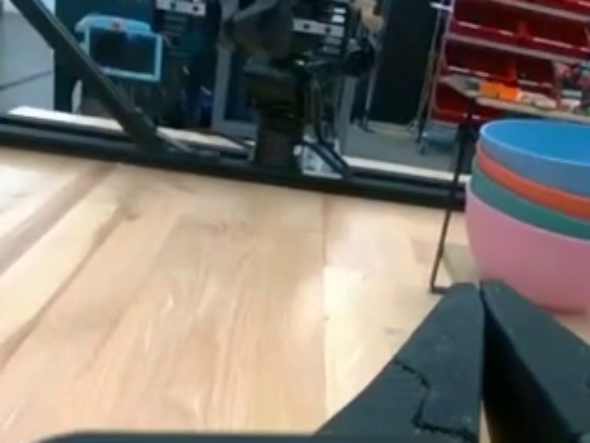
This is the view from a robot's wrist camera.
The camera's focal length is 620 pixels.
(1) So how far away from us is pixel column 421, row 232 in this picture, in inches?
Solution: 27 in
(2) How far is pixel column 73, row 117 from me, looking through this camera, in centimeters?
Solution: 90 cm
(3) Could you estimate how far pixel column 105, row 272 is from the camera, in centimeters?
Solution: 51 cm
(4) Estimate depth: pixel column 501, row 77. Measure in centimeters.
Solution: 443 cm
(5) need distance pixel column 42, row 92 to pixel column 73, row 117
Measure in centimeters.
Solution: 339 cm
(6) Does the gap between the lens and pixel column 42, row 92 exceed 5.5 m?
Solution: no
